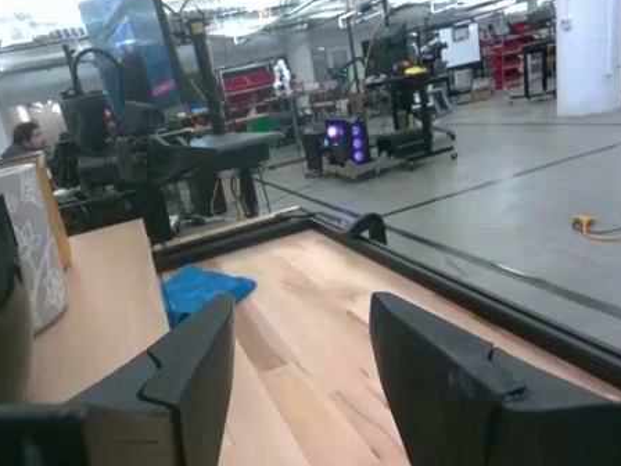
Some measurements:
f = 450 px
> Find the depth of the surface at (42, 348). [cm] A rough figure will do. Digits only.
24
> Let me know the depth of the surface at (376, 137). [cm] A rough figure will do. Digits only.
474
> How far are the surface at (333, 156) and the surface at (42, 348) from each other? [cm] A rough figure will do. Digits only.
485
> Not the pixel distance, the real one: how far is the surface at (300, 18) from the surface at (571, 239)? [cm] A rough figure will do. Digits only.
406
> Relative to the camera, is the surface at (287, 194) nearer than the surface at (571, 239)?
no
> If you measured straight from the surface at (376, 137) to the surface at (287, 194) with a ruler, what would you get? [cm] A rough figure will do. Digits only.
109
